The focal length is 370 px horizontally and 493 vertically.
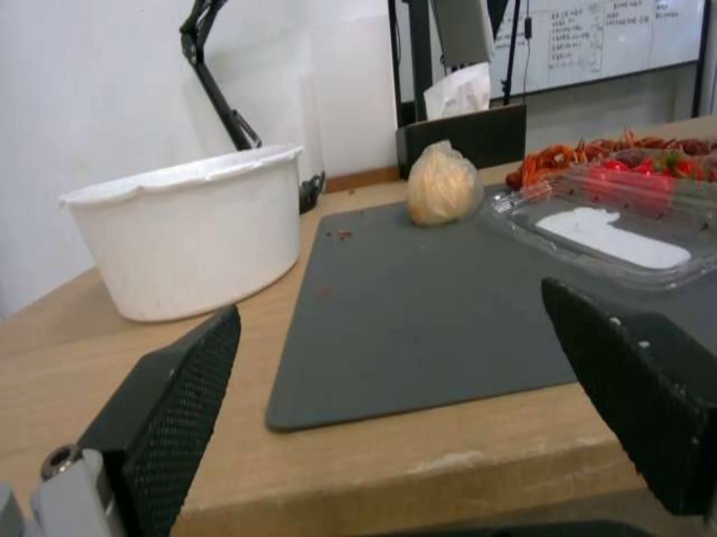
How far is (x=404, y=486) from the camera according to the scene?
0.15 m

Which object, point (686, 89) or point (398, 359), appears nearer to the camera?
point (398, 359)

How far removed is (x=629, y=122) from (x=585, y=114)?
33.7 cm

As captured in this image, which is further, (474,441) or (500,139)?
(500,139)

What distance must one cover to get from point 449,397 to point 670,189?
0.27 m

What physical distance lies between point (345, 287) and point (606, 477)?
8.19 inches

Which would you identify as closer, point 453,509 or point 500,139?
point 453,509

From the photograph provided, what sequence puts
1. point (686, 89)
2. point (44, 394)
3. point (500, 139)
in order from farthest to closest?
point (686, 89)
point (500, 139)
point (44, 394)

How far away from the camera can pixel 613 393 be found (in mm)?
87

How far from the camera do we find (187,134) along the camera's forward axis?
726 millimetres

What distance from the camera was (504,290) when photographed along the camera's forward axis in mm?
260

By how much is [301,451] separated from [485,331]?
123 millimetres

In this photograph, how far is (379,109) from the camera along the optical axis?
27.40 inches

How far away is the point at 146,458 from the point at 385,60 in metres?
0.69

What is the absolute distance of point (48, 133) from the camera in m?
0.71

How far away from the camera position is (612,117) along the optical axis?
106.31 inches

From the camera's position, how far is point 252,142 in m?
0.61

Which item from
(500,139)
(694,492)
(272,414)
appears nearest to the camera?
(694,492)

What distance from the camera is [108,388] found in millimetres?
253

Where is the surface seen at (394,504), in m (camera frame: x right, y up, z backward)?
(0.016, -0.074, -0.153)

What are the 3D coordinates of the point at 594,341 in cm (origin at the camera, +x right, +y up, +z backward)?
(6.2, -1.4, -9.3)

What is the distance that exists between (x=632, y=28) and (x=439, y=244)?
291.2cm

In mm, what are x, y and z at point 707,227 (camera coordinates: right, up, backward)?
(260, 24, -266)
